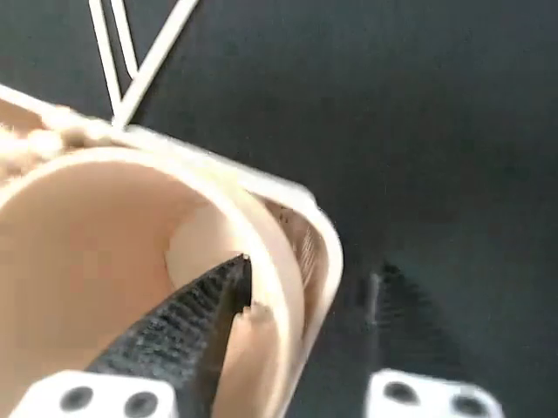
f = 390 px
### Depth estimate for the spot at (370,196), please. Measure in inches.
Roughly 10.4 in.

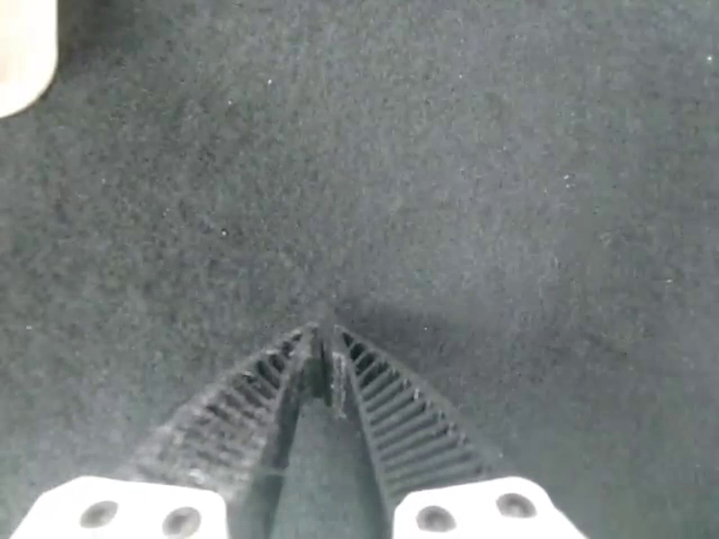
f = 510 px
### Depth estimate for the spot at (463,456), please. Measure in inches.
Roughly 3.5 in.

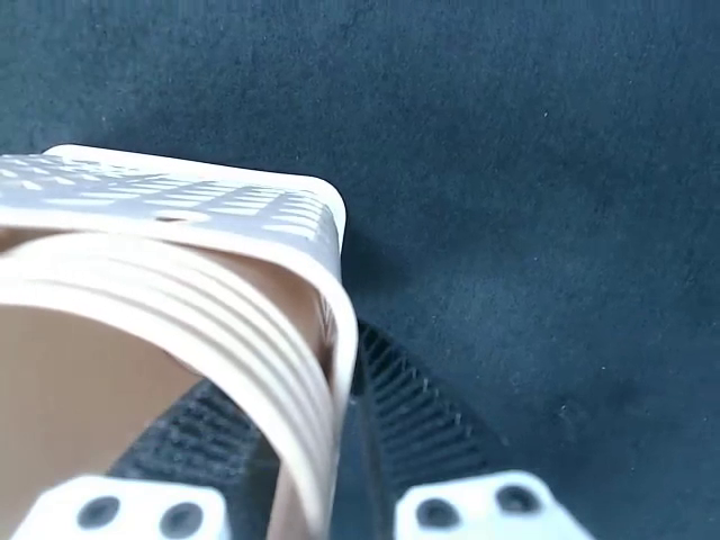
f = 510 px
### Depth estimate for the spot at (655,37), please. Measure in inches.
Roughly 10.0 in.

